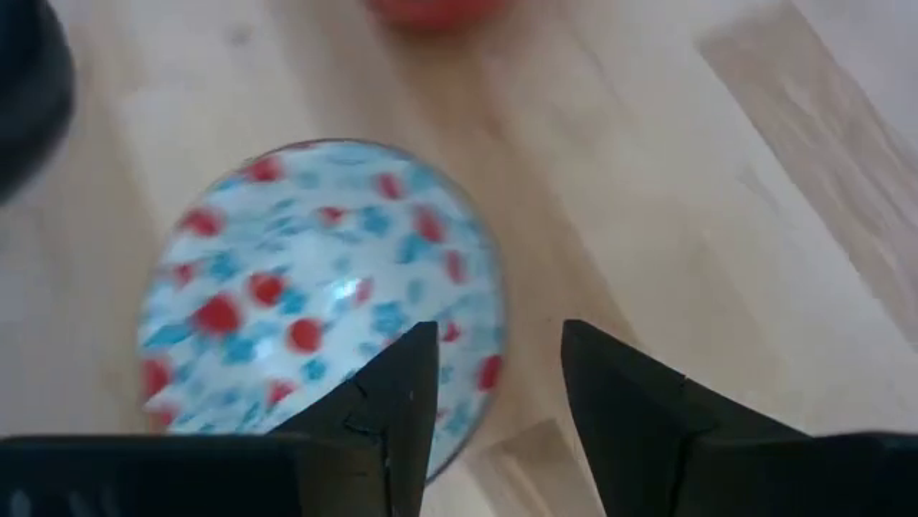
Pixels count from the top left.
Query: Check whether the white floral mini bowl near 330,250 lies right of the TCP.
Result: no
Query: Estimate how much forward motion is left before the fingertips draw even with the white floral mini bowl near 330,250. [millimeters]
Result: approx. 84 millimeters
